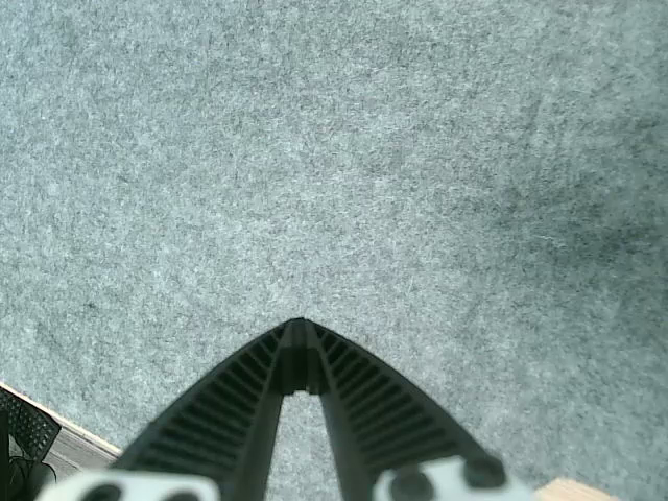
- the spot at pixel (175, 17) depth estimate (millimetres): 270
- range to the spot at pixel (9, 44) (millimetres): 318
- the spot at pixel (116, 428) distance from viewpoint (millimetres): 288
- the spot at pixel (508, 434) distance from lens (millimetres): 211
- estimated depth of the spot at pixel (432, 116) (millimetres): 222
- depth reading for the spot at pixel (398, 343) (millimetres): 228
- real distance the spot at pixel (432, 116) to the spot at pixel (508, 434) (millimetres): 149
